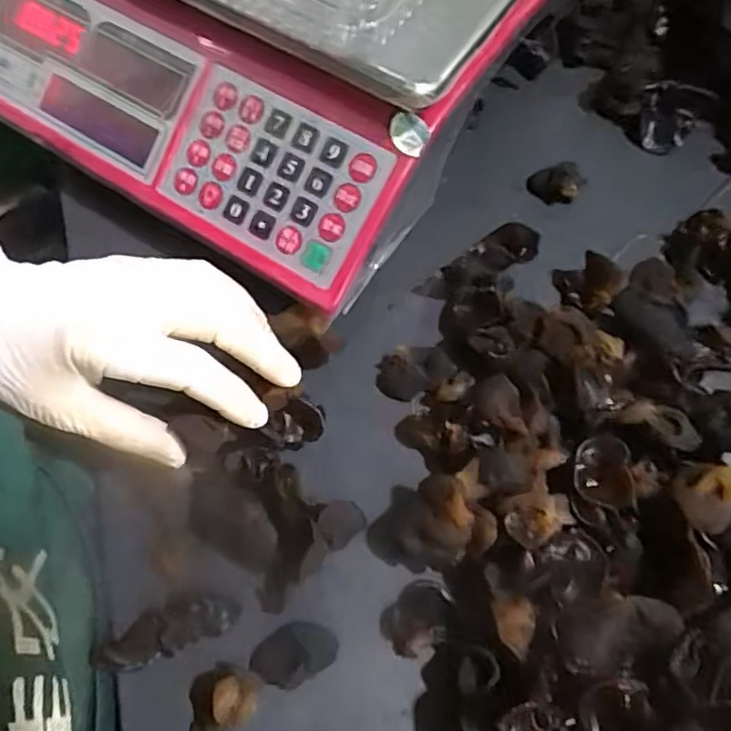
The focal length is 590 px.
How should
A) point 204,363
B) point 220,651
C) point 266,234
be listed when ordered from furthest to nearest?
point 266,234 → point 220,651 → point 204,363

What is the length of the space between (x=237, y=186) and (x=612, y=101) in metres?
0.246

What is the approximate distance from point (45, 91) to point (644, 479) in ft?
1.330

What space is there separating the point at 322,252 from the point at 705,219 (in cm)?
22.0

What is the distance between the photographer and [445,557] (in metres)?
0.283

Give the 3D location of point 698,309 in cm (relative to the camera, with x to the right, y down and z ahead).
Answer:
(19.4, -3.3, 34.5)

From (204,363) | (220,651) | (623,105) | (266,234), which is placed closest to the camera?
(204,363)

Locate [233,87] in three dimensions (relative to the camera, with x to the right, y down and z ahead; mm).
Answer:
(-72, -151, 321)

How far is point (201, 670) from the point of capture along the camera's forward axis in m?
0.285

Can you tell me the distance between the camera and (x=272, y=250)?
319 millimetres

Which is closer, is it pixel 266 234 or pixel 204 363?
pixel 204 363

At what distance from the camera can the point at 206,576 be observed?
0.293 metres

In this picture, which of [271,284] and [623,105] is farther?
[623,105]

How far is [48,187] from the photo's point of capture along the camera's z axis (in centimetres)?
61.7

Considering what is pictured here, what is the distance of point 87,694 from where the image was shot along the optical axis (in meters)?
0.262

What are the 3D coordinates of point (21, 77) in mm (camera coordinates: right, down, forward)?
(-210, -176, 361)

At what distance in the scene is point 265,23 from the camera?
28.1 centimetres

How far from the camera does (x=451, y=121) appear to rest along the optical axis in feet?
1.008

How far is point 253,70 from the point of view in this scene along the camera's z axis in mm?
323

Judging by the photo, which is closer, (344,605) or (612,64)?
(344,605)

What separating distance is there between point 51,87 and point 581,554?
39.3cm

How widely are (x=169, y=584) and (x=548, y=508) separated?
0.187 meters

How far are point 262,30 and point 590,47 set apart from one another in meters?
0.233
